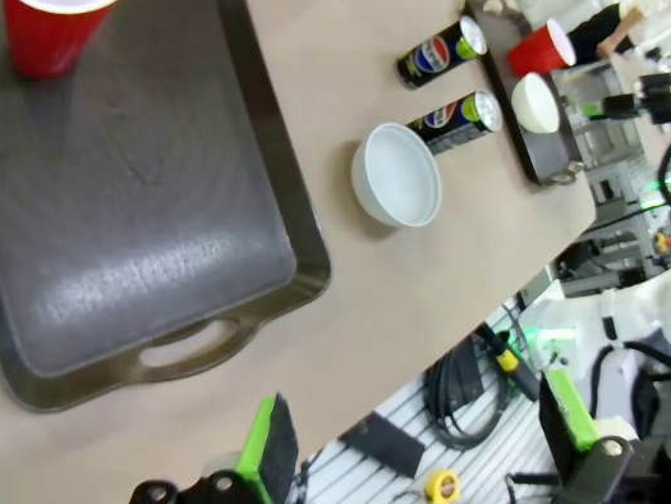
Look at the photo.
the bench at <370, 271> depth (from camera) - 493 mm
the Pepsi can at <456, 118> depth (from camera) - 506 mm
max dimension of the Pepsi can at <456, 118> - 100 mm
